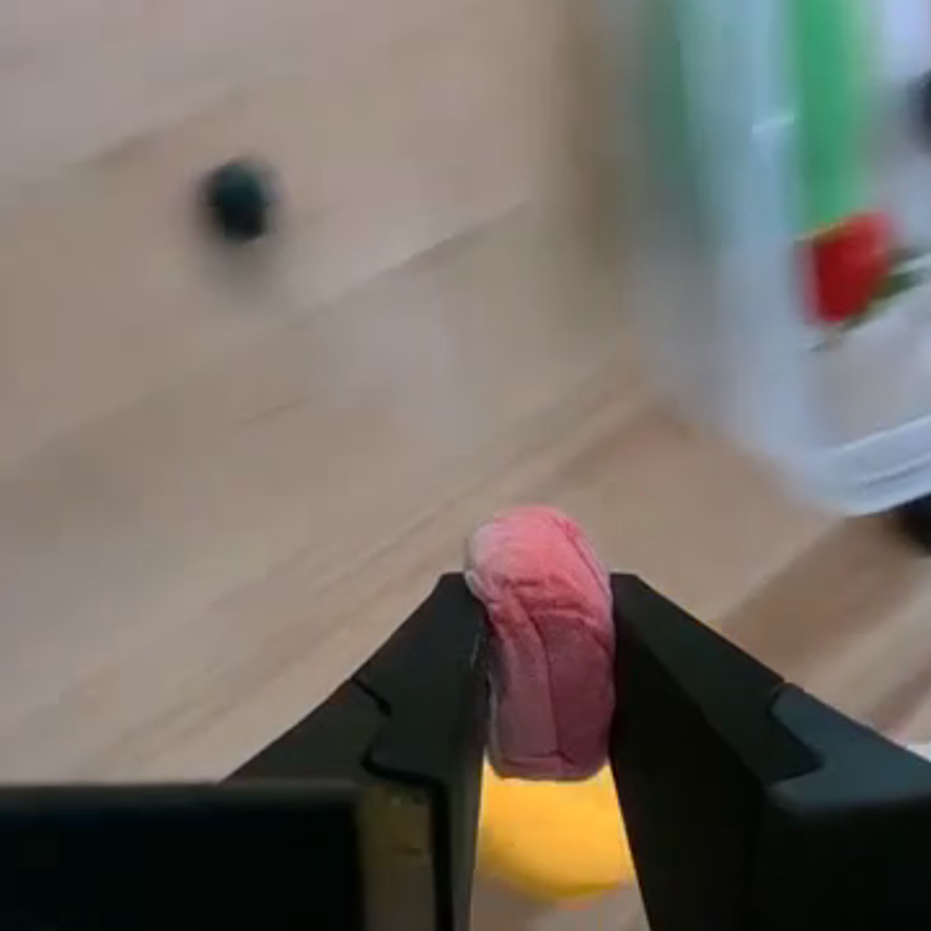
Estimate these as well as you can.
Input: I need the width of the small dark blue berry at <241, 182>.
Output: The width of the small dark blue berry at <241, 182> is 1.4 centimetres.
